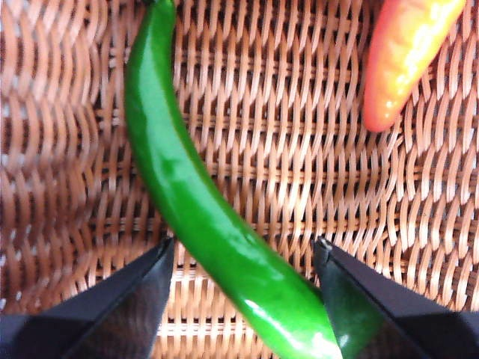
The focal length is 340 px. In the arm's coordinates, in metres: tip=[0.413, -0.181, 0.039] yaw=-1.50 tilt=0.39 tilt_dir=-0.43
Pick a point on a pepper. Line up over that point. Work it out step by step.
Pepper: pixel (201, 218)
Going straight down, the gripper lands at: (244, 248)
Gap right in the picture ≈ -0.018 m
Gap up in the picture ≈ 0.014 m
Picture right, in the arm's axes = (cos(yaw), sin(yaw)) = (cos(-1.50), sin(-1.50)) = (0.071, -0.997)
Picture up, in the arm's axes = (-sin(yaw), cos(yaw)) = (0.997, 0.071)
Move = gap right × picture right + gap up × picture up = -0.018 × (0.071, -0.997) + 0.014 × (0.997, 0.071) = (0.013, 0.019) m
Target = tip + move = (0.413, -0.181) + (0.013, 0.019) = (0.426, -0.162) m
Distance to move = √(0.013² + 0.019²) = 0.023 m
Lined up already (within 0.02 m)? 0.023 ≥ 0.02, so no
